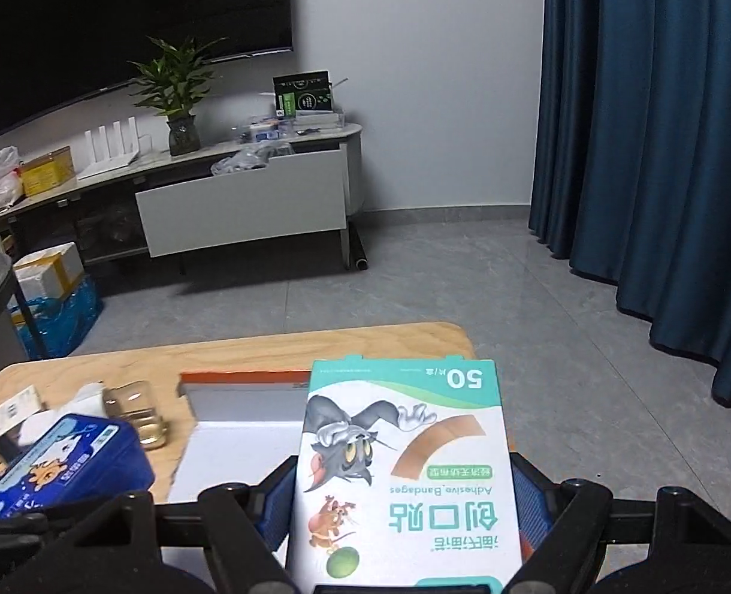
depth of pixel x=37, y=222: 1240 mm
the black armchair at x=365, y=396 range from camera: not in frame
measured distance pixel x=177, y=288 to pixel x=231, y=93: 729 mm
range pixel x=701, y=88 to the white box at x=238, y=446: 1173 mm
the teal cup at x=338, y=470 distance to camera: not in frame
